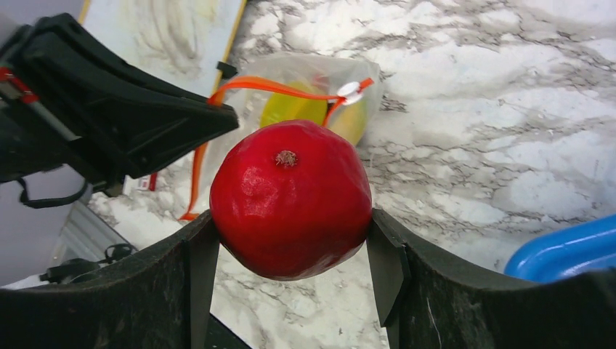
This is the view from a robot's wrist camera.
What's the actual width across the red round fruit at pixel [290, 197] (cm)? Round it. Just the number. 6
